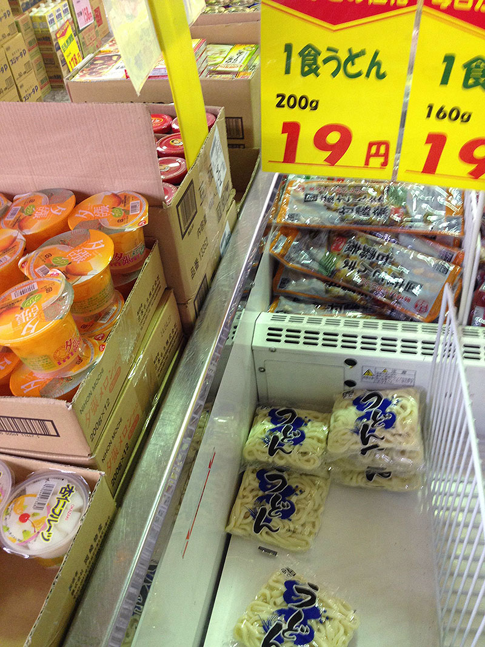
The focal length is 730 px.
1. What's the distance to the plastic noodle packet @ (x=370, y=268) from the camera position?
1162 mm
2. Quick one: depth of the point at (x=353, y=503)?
1033 mm
3. Could you work out the distance between the plastic pudding cup @ (x=77, y=267) and the plastic noodle packet @ (x=370, y=268)?
555 mm
4. Please report the distance between the lens and the barcode label @ (x=187, y=209).
881 mm
5. Taking 2000 mm as the threshold, is the cardboard box @ (x=139, y=393) beyond it from the camera?
no
6. Estimate the distance from the camera to the point at (x=422, y=332).
1047 mm
